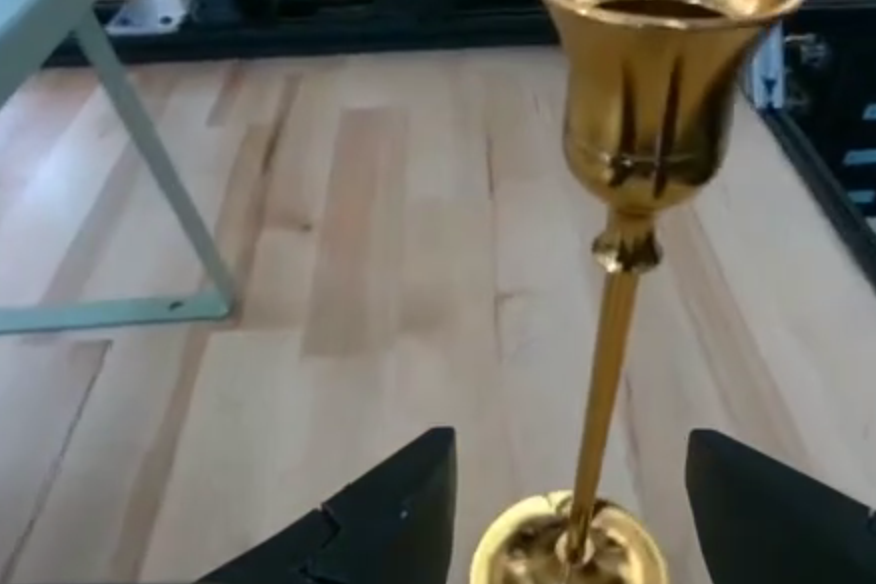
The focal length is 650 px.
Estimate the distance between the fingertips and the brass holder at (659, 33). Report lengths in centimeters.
6.5
